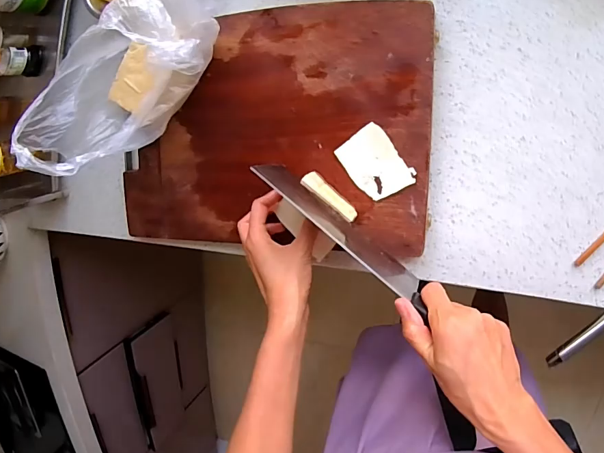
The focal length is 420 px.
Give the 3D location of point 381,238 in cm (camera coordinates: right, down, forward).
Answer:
(8.7, 1.3, 45.3)

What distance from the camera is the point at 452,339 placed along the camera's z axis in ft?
0.995

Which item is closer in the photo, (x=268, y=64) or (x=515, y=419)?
(x=515, y=419)

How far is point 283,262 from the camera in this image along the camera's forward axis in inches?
15.82

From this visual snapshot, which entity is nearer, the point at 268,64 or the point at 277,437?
the point at 277,437

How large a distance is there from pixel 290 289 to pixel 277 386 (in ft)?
0.301

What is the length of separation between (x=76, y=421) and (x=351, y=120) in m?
0.920

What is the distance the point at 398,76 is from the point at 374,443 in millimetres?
405

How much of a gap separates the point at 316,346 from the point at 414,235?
107.2cm

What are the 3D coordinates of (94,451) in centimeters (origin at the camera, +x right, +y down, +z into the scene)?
(-56.4, 54.6, 87.7)

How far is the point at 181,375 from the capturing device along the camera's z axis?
130.8cm

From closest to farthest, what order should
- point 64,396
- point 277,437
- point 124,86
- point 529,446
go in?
1. point 529,446
2. point 277,437
3. point 124,86
4. point 64,396

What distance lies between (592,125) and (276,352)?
40.7 cm

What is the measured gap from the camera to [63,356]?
809mm

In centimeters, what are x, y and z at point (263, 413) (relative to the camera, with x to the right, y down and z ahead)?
(-3.9, 16.7, 35.5)

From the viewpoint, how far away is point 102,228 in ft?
2.007

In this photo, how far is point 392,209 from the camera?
0.439 m

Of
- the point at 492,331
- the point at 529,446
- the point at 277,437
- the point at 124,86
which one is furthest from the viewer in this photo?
the point at 124,86

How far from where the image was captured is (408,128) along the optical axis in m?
0.417

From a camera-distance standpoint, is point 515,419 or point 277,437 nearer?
point 515,419

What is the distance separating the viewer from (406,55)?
401mm

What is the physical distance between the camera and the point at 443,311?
31.7 cm

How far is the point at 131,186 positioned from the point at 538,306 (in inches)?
47.18
